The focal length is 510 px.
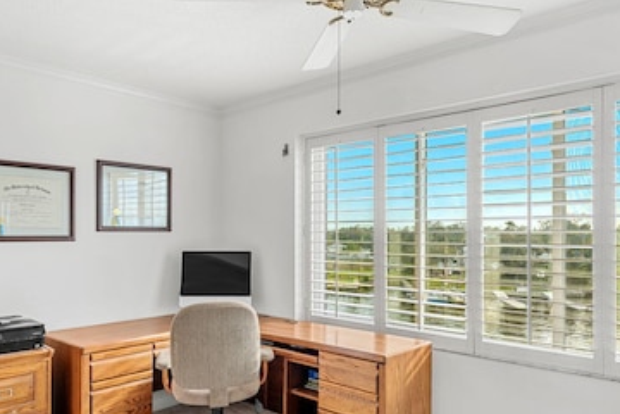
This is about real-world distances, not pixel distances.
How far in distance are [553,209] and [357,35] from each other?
4.77 ft

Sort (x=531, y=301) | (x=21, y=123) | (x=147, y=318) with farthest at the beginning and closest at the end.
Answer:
(x=147, y=318) > (x=21, y=123) > (x=531, y=301)

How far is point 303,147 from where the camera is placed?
408 centimetres

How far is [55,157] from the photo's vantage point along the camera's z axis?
3517mm

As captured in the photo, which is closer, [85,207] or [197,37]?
[197,37]

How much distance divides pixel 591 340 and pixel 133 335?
8.75 ft

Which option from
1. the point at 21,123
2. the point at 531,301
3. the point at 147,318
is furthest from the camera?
the point at 147,318

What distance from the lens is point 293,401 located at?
325 cm

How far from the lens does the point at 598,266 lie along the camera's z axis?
262 centimetres

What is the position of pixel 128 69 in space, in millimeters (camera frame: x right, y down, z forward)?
(-1253, -930, 3577)

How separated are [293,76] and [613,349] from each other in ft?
8.64

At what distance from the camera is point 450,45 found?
3.12 metres

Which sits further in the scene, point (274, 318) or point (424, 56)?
point (274, 318)

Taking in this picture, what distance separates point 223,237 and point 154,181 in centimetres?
82

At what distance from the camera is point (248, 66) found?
3.53 metres

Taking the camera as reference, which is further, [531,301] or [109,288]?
[109,288]

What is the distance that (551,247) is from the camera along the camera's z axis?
277 cm

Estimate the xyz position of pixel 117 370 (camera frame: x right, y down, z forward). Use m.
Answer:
(-1.19, 1.01, 3.07)

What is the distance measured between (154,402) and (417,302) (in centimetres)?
222

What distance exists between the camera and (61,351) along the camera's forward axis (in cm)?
307

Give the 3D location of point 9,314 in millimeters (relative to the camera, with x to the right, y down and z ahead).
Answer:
(-1936, 697, 3215)

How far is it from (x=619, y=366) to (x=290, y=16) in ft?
7.95

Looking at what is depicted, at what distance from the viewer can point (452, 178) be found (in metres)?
3.21
